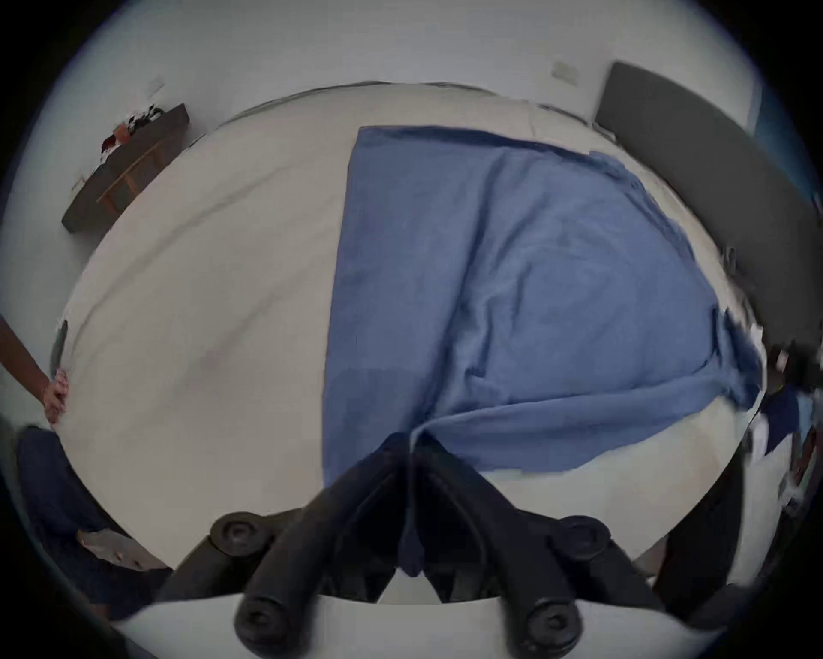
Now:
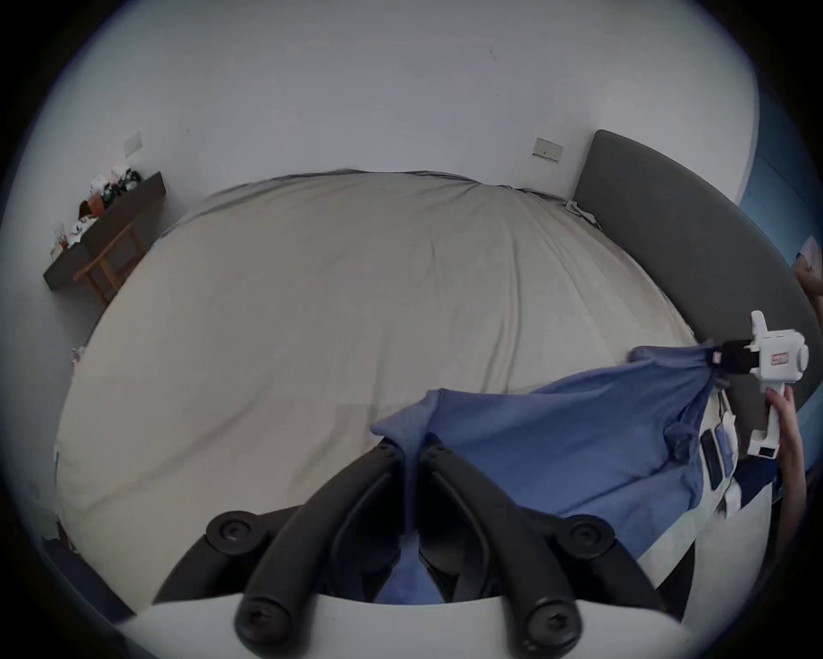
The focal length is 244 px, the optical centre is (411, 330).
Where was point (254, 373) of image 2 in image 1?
[281, 165]
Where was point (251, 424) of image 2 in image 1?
[271, 188]
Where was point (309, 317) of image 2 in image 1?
[338, 136]
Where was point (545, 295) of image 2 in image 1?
hidden
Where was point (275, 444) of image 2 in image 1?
[292, 193]
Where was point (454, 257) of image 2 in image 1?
[473, 117]
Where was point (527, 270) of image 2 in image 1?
[543, 135]
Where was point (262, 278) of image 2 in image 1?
[294, 129]
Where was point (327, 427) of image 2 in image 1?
[348, 176]
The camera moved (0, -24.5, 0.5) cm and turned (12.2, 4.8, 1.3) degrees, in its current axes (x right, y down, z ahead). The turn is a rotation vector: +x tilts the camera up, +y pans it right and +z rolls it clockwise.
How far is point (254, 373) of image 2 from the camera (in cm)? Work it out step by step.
Same point in image 1: (281, 165)
Lens distortion: too large to triangulate
Depth by eye ≈ 30.4 cm
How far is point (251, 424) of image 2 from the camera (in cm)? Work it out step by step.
Same point in image 1: (271, 188)
Lens distortion: too large to triangulate
Depth by eye ≈ 25.6 cm
